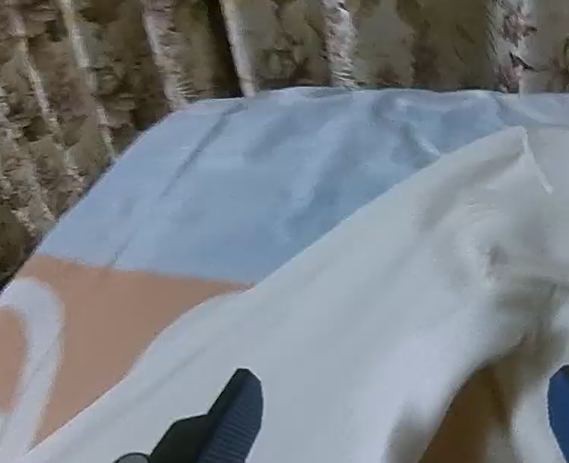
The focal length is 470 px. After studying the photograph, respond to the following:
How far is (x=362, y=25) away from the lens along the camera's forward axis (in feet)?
1.644

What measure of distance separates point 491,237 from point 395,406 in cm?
11.1

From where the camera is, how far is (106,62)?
703 mm

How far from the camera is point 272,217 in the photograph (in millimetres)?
287

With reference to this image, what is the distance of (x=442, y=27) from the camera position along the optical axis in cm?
56.3

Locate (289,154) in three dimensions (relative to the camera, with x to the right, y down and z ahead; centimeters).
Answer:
(0.3, -5.5, 33.4)

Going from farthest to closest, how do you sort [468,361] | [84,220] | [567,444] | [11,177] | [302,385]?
[11,177] > [84,220] > [302,385] > [468,361] > [567,444]

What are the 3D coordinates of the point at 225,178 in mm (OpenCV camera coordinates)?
(-43, -38, 333)

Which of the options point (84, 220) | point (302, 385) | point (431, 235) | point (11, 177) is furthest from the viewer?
point (11, 177)

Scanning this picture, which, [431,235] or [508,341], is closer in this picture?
[508,341]

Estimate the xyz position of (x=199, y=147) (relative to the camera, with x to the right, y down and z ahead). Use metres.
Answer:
(-0.071, -0.067, 0.376)

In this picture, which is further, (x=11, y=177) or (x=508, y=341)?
(x=11, y=177)

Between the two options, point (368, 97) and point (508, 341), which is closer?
point (508, 341)

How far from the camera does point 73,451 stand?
18.6cm

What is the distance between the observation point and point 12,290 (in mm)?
290

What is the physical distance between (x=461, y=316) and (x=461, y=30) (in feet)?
1.744

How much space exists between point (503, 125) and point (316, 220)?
0.162 meters

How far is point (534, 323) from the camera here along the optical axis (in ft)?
0.563

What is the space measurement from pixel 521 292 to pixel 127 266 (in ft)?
0.740

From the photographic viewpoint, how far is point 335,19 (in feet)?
1.670

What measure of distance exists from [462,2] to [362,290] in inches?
19.80

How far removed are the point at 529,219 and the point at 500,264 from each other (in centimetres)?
4.0

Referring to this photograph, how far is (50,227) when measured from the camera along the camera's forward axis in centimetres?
121.6
